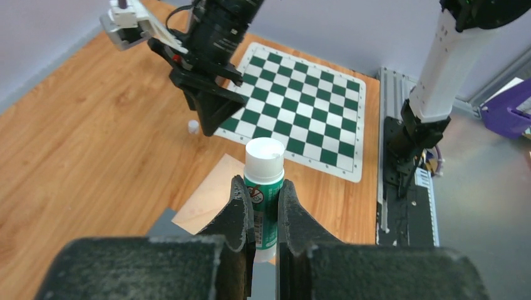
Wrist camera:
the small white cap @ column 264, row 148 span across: 17 millimetres
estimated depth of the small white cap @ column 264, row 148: 120 millimetres
